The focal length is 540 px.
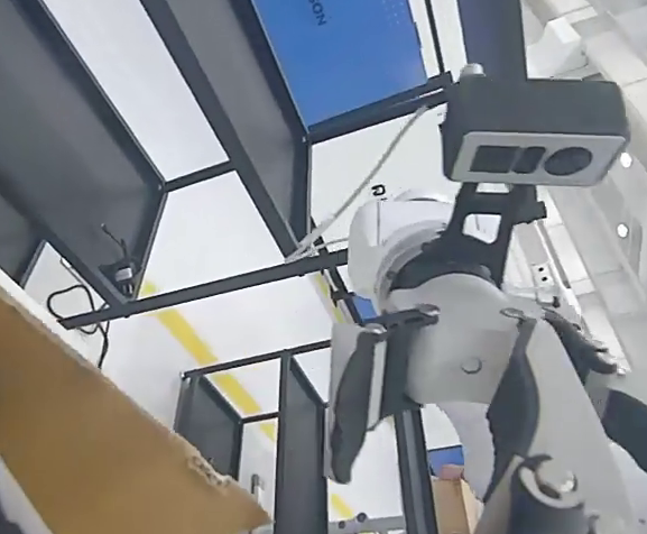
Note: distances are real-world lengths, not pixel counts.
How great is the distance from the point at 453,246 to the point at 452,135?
0.089m

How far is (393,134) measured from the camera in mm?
3204

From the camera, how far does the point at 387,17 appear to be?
108.81 inches

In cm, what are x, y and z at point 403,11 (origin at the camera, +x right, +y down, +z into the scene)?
(38.6, -124.7, 274.8)

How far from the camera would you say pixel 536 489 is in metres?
0.080

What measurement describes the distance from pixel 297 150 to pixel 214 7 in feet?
1.001

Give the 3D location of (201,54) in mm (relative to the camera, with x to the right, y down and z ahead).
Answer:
(-143, -249, 630)

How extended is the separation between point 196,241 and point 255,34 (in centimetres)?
137.5

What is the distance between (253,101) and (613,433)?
28.27 inches

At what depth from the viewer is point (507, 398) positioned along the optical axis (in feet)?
0.370

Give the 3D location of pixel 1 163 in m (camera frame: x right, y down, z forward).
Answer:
(-0.486, -0.160, 0.770)

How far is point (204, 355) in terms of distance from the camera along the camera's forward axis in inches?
78.22

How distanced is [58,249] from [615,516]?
2.874 ft

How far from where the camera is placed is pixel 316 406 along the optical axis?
5.952ft

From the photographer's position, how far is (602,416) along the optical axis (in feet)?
0.696

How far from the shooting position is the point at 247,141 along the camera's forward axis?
0.714 metres

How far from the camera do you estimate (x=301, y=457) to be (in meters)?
1.596
